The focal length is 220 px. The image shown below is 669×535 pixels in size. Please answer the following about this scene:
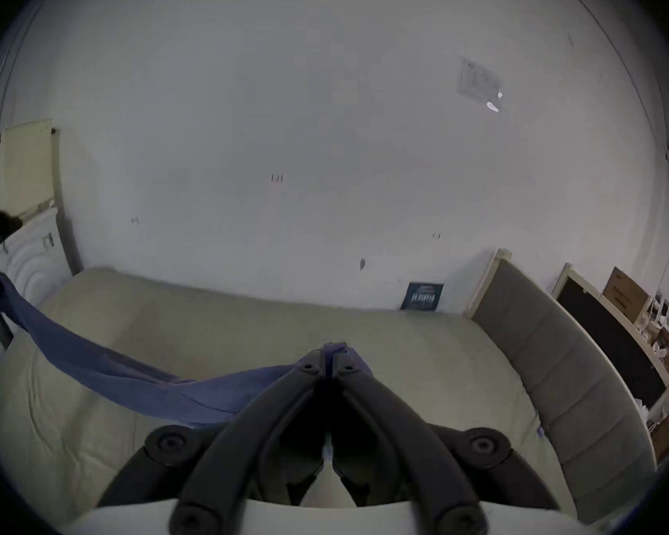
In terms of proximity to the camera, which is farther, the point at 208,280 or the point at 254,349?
the point at 208,280

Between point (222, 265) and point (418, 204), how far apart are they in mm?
798

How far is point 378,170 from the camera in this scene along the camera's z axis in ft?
2.32

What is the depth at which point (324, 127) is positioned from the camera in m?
0.62

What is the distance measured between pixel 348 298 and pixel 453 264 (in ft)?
1.63

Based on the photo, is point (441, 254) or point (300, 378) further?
point (441, 254)

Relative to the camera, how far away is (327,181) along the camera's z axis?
0.71 m

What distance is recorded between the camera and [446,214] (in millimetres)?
805

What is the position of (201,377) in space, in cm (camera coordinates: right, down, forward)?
(-36.0, 30.6, 49.4)

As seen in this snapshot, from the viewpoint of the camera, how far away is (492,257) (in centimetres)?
83.7

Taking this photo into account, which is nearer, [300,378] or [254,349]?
[300,378]

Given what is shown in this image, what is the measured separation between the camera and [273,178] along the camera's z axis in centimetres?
68.7

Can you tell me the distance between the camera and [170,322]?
24.96 inches

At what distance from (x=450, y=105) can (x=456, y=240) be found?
21.72 inches

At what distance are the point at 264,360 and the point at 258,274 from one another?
1.192 feet

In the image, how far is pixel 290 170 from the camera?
0.68 meters

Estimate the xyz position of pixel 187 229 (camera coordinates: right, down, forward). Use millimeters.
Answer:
(-564, -141, 731)
